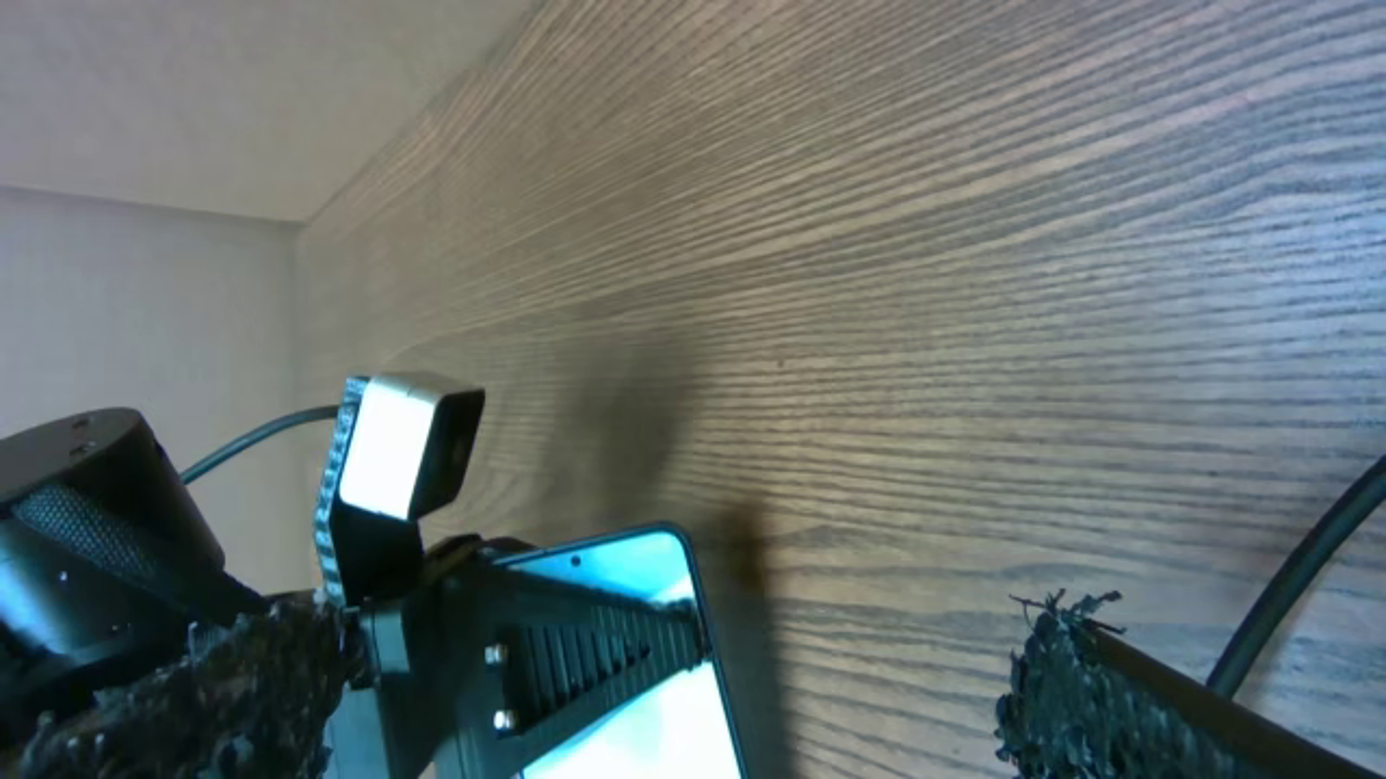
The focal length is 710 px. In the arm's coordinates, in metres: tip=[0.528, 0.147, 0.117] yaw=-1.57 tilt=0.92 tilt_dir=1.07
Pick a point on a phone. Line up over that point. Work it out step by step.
Phone: pixel (648, 628)
Spot straight below the gripper: (1060, 515)
Offset right in the picture ≈ -0.103 m
Offset up in the picture ≈ -0.048 m
Picture right, in the arm's axes = (cos(yaw), sin(yaw)) = (cos(-1.57), sin(-1.57)) = (0.001, -1.000)
Picture up, in the arm's axes = (-sin(yaw), cos(yaw)) = (1.000, 0.001)
Move = offset right × picture right + offset up × picture up = -0.103 × (0.001, -1.000) + (-0.048) × (1.000, 0.001) = (-0.048, 0.103) m
New position = tip + move = (0.528, 0.147) + (-0.048, 0.103) = (0.480, 0.250) m
Distance to move = √((-0.048)² + 0.103²) = 0.114 m
Lined up already (within 0.02 m)? 0.114 ≥ 0.02, so no
